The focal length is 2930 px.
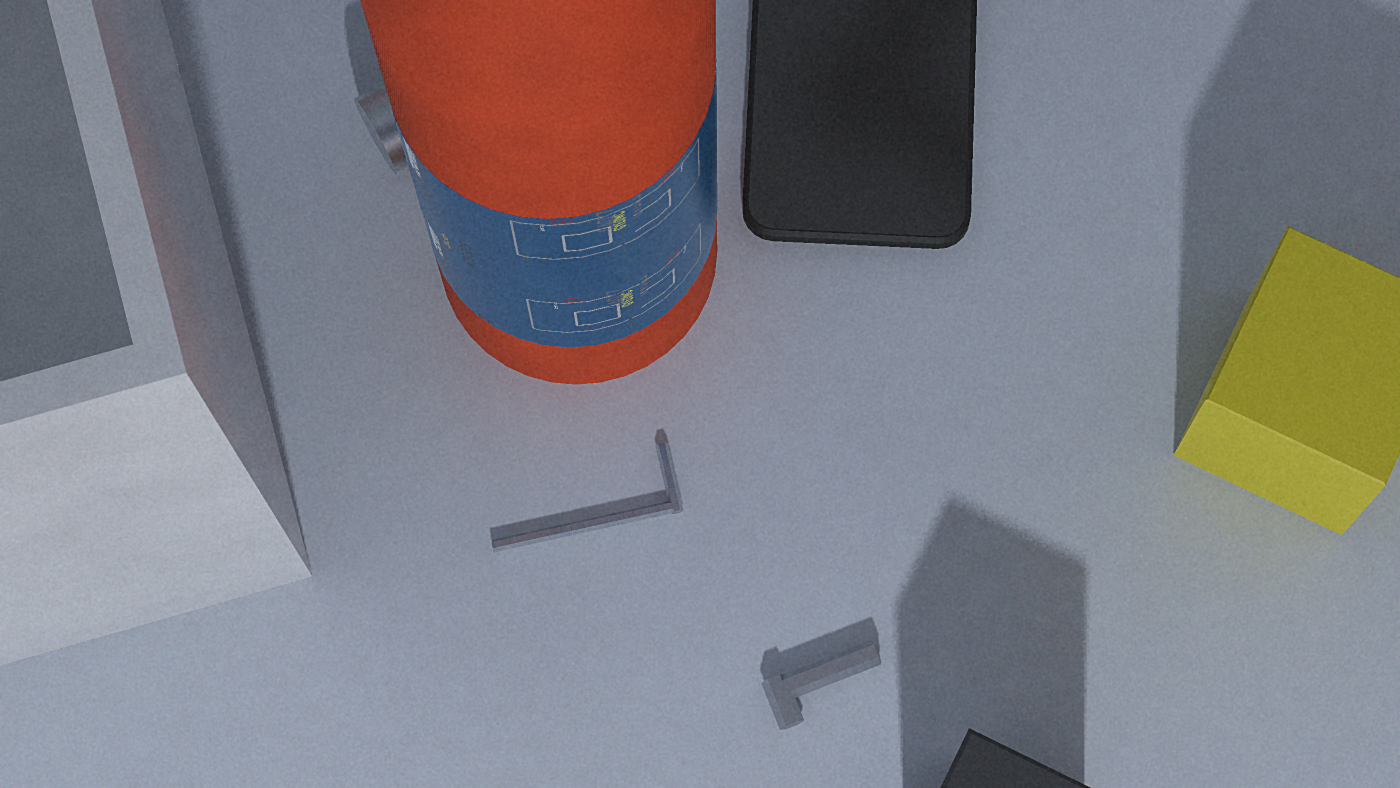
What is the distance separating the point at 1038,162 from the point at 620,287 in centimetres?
17.2

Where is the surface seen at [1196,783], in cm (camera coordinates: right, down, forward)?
(14.9, 11.7, 88.1)

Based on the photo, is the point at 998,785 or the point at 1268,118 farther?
the point at 1268,118

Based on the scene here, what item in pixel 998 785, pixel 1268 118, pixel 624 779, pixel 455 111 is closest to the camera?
pixel 455 111

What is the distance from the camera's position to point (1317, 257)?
2.825ft

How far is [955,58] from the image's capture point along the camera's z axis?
93.8 centimetres

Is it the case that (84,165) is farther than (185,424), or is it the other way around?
(84,165)

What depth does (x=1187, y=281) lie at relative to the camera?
3.036 feet

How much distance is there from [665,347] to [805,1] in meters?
0.124

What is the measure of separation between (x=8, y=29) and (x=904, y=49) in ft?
0.950

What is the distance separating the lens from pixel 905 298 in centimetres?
92.4

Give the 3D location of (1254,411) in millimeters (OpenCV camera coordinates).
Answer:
(160, 5, 848)

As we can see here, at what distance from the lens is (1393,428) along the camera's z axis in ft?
2.777

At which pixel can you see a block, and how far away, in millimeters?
(1307,386), 850 millimeters

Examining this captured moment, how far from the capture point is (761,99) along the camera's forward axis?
935 millimetres

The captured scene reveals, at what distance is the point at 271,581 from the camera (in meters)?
0.893

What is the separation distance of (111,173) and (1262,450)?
0.354m

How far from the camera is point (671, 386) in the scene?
917 mm
